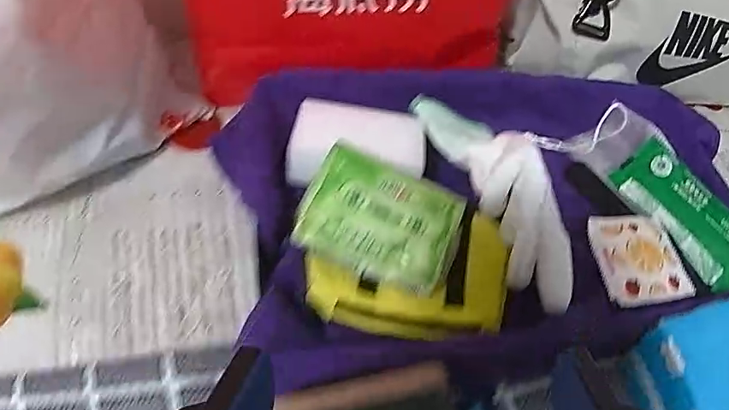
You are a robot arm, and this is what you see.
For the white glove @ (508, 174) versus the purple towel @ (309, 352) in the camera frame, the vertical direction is up.
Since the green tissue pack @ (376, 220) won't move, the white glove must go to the left in the image to meet it.
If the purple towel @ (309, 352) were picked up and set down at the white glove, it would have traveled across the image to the right.
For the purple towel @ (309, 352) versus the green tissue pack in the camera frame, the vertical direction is down.
